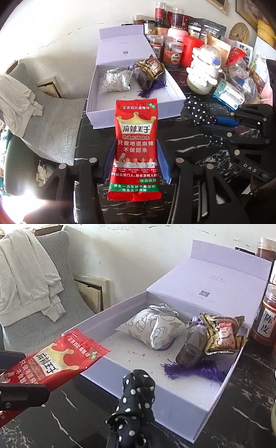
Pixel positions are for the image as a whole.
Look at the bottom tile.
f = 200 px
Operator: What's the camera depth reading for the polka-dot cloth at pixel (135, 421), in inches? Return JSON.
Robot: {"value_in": 4.1}
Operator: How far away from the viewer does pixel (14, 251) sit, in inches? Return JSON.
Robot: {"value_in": 29.0}
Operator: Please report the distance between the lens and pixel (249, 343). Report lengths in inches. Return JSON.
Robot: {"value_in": 15.6}
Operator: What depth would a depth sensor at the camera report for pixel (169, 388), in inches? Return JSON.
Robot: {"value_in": 10.9}
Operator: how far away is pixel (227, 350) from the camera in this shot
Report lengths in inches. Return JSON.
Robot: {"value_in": 11.1}
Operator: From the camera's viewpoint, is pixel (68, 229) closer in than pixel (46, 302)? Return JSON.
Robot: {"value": false}
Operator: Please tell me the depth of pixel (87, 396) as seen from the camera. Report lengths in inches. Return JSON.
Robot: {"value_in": 10.3}
